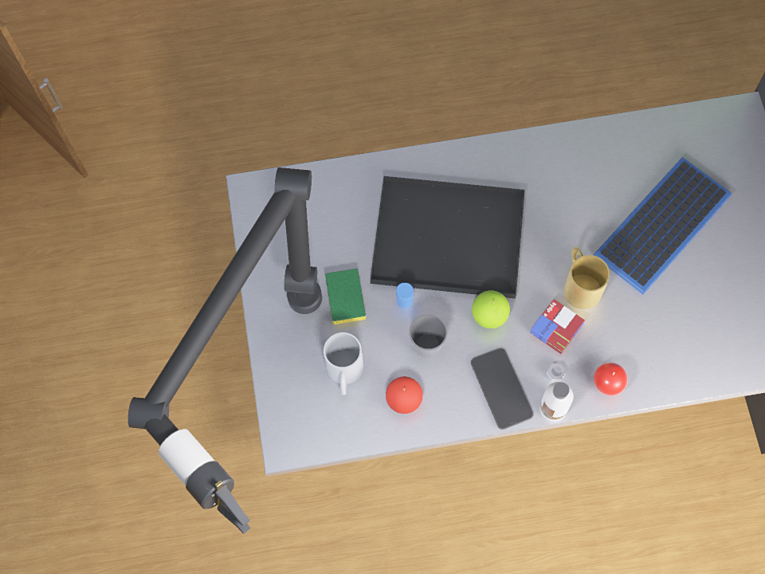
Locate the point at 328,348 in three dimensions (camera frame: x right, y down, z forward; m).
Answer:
(-0.105, 0.121, 2.301)

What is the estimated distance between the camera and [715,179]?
2.492 m

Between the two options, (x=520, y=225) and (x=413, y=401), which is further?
(x=520, y=225)

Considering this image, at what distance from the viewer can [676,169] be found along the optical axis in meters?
2.483

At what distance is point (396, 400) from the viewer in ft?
7.431

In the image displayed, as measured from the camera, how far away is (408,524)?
9.441 ft

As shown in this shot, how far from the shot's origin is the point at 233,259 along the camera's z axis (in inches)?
80.51

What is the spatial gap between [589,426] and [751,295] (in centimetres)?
69.5

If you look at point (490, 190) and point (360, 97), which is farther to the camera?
point (360, 97)

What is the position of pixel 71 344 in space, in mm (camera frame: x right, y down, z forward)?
(-812, 151, 3063)

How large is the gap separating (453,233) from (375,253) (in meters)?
0.170

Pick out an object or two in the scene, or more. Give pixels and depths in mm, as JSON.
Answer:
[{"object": "tray", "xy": [448, 236], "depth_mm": 2452}, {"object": "box", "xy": [557, 326], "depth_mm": 2349}]

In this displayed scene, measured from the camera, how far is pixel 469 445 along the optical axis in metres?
2.947

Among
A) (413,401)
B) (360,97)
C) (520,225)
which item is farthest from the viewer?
(360,97)

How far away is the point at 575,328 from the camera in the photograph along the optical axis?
2347mm

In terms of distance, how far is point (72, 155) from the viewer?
3114 mm

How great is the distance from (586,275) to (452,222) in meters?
0.300

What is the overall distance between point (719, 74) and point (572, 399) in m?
1.487
